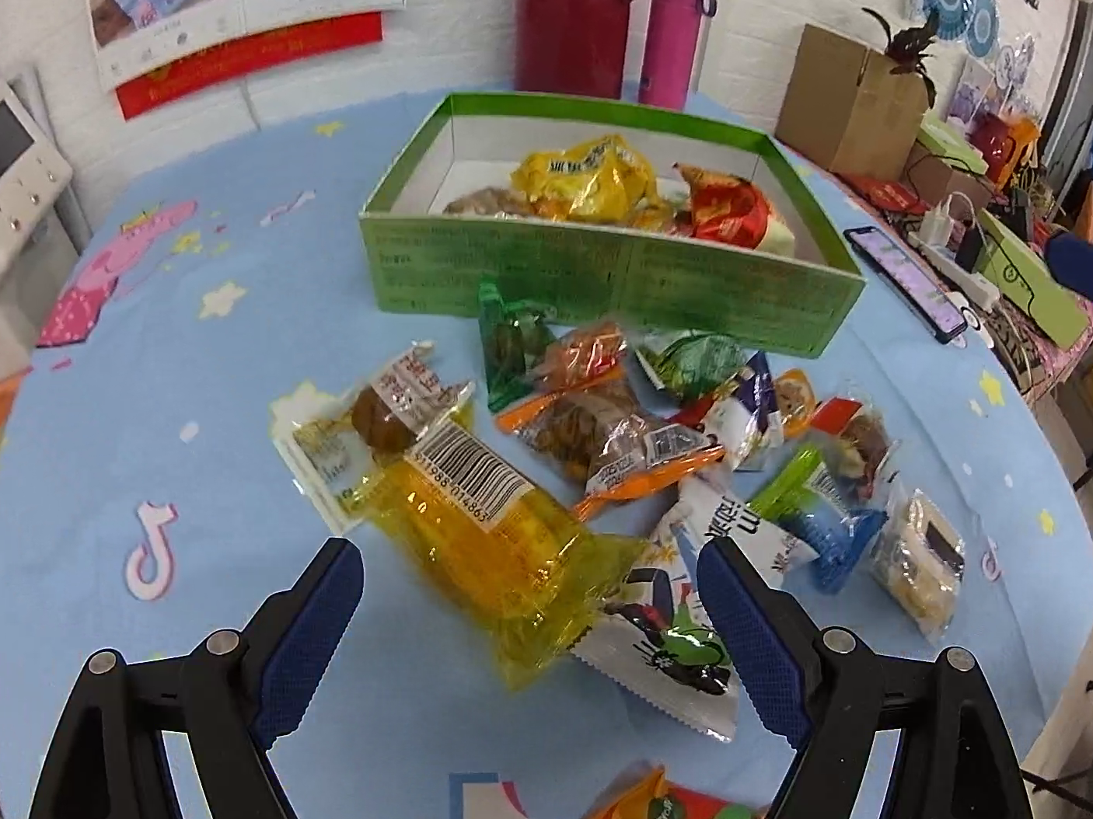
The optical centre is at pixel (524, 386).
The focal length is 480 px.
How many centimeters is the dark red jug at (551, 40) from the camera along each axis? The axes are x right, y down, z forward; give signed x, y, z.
(2.4, -42.3, 42.2)
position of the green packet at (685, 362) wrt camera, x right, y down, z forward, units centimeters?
(7.3, -2.4, 21.6)
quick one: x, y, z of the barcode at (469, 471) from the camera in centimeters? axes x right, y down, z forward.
(-2.2, 2.1, 17.1)
